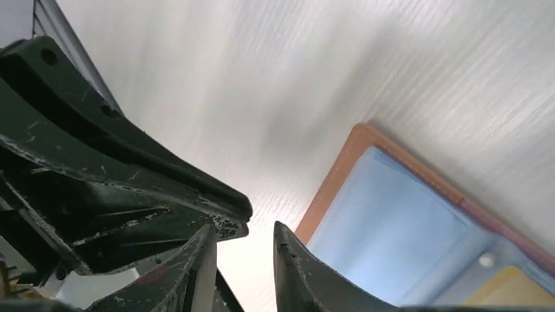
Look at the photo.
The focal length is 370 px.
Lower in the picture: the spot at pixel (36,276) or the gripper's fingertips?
In the picture, the spot at pixel (36,276) appears lower than the gripper's fingertips.
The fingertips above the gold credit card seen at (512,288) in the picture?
Yes.
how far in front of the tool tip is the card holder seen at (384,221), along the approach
Roughly 2.0 cm ahead of the tips.
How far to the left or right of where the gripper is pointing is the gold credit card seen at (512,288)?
10.8 cm right to line up with the gold credit card seen at (512,288).
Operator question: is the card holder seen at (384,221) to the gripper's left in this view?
No.
